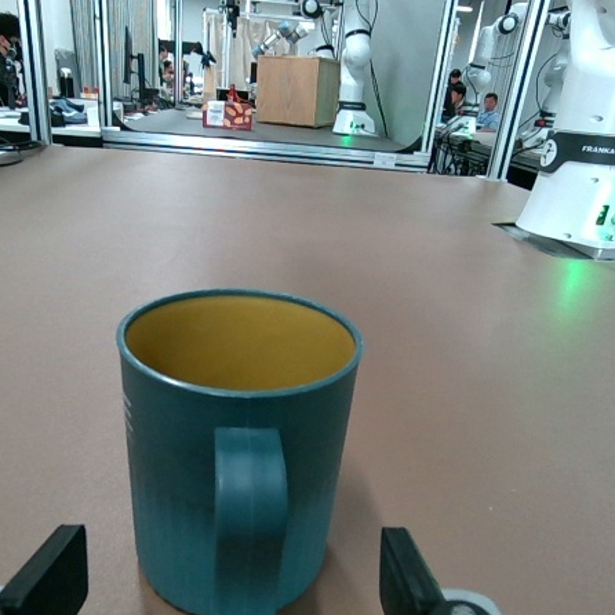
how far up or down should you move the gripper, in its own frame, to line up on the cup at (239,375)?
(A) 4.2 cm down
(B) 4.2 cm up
B
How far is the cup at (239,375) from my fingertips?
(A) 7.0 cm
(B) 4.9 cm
A
